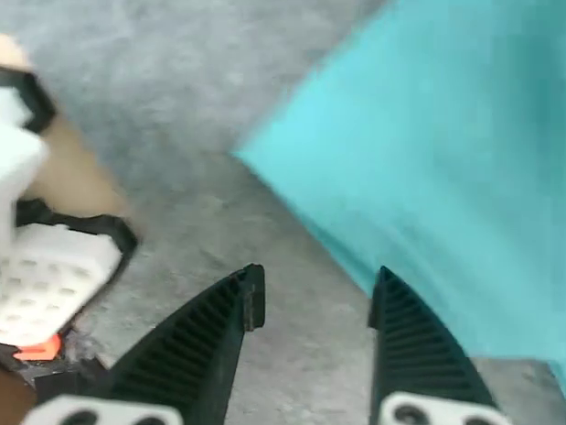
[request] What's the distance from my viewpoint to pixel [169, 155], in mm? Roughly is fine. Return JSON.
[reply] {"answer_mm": 134}
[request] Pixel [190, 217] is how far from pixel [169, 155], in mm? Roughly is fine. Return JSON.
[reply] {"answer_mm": 24}
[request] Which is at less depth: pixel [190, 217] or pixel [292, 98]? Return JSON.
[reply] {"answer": "pixel [292, 98]"}
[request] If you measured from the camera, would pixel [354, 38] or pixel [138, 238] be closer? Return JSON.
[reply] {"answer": "pixel [354, 38]"}
